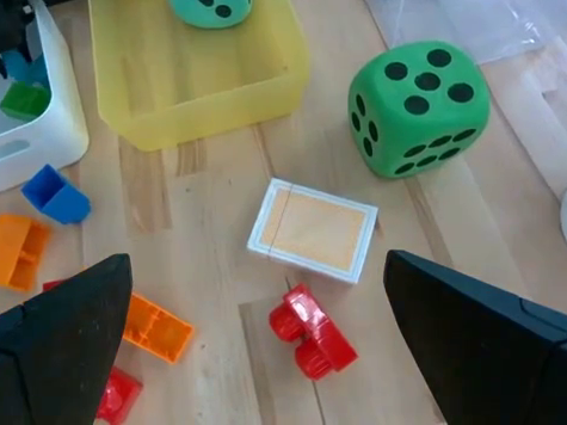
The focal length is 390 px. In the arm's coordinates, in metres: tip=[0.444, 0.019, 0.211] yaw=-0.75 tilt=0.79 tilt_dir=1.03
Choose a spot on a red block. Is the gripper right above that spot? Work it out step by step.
Red block: pixel (310, 332)
Where the gripper would land: (299, 336)
Error right in the picture ≈ 0.009 m
Error up in the picture ≈ 0.002 m
Picture right, in the arm's axes = (cos(yaw), sin(yaw)) = (cos(-0.75), sin(-0.75)) = (0.732, -0.682)
Picture up, in the arm's axes = (-sin(yaw), cos(yaw)) = (0.682, 0.732)
Move = error right · picture right + error up · picture up = 0.009 · (0.732, -0.682) + 0.002 · (0.682, 0.732) = (0.008, -0.005) m
Goal = tip + move = (0.444, 0.019) + (0.008, -0.005) = (0.452, 0.014) m
Distance to move = √(0.008² + (-0.005)²) = 0.009 m
Lined up (within 0.02 m)? 0.009 < 0.02, so yes
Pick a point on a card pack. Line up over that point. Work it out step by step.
Card pack: pixel (312, 229)
Where the gripper would land: (299, 336)
Error right in the picture ≈ 0.016 m
Error up in the picture ≈ 0.082 m
Picture right, in the arm's axes = (cos(yaw), sin(yaw)) = (cos(-0.75), sin(-0.75)) = (0.732, -0.682)
Picture up, in the arm's axes = (-sin(yaw), cos(yaw)) = (0.682, 0.732)
Move = error right · picture right + error up · picture up = 0.016 · (0.732, -0.682) + 0.082 · (0.682, 0.732) = (0.068, 0.049) m
Goal = tip + move = (0.444, 0.019) + (0.068, 0.049) = (0.512, 0.068) m
Distance to move = √(0.068² + 0.049²) = 0.084 m
Lined up already (within 0.02 m)? 0.084 ≥ 0.02, so no
